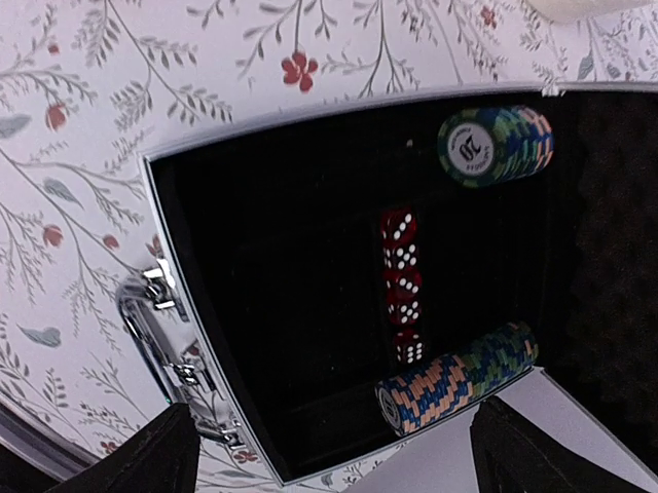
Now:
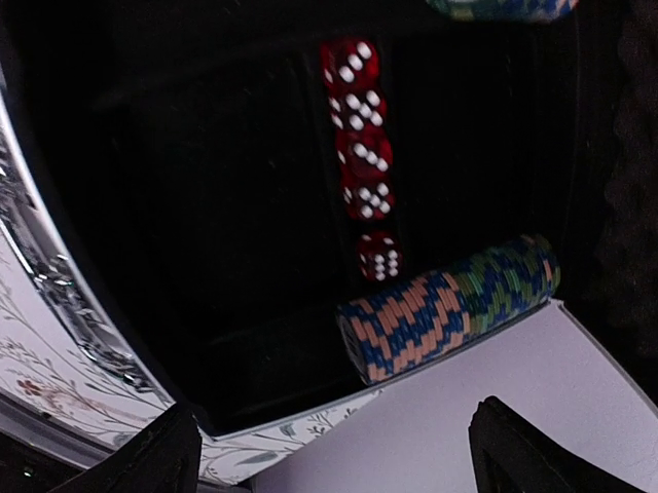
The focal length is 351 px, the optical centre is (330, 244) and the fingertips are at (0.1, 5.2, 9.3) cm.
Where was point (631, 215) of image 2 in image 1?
[590, 302]
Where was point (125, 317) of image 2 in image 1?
[244, 388]
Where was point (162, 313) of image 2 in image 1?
[263, 388]
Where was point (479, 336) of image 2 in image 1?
[479, 398]
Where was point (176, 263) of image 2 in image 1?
[268, 353]
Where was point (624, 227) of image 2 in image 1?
[586, 312]
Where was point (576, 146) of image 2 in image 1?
[546, 259]
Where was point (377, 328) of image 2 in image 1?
[409, 395]
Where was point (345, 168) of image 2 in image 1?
[390, 292]
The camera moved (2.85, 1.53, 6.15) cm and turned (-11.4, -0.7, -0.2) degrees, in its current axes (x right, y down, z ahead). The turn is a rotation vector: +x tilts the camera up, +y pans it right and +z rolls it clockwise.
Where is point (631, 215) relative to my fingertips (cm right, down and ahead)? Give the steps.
Match in image 1: (590, 302)
Lens distortion: too large to triangulate
Depth by eye ≈ 11.8 cm
Right of the camera ≈ 13.7 cm
Down from the camera ≈ -1.3 cm
From the fingertips = (right, down, depth) - fingertips = (13.7, -1.3, 11.8) - (0.1, 5.2, 9.3) = (13.6, -6.5, 2.5) cm
Between the fingers? no
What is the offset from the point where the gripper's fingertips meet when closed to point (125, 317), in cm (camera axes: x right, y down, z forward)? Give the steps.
Match in image 1: (244, 388)
Lens distortion: too large to triangulate
Depth by eye ≈ 9.6 cm
Right of the camera ≈ -6.4 cm
Down from the camera ≈ 2.3 cm
From the fingertips = (right, down, depth) - fingertips = (-6.4, 2.3, 9.6) - (0.1, 5.2, 9.3) = (-6.5, -2.9, 0.3) cm
Between the fingers? no
